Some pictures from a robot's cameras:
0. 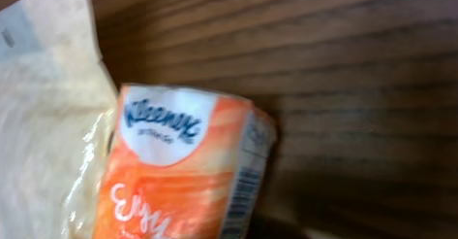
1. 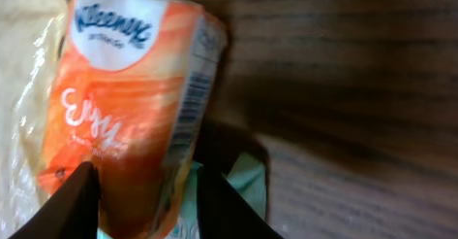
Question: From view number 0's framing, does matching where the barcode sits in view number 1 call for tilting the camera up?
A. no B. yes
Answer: A

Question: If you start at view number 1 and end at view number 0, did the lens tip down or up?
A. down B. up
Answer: B

